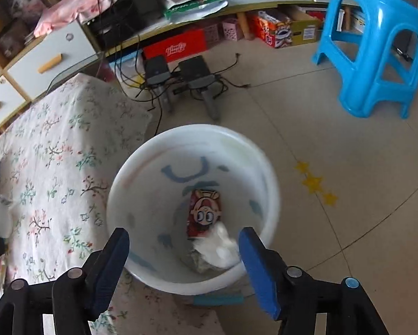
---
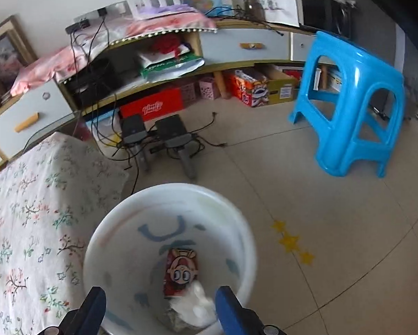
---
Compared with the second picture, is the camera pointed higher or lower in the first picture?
lower
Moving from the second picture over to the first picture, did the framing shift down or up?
down
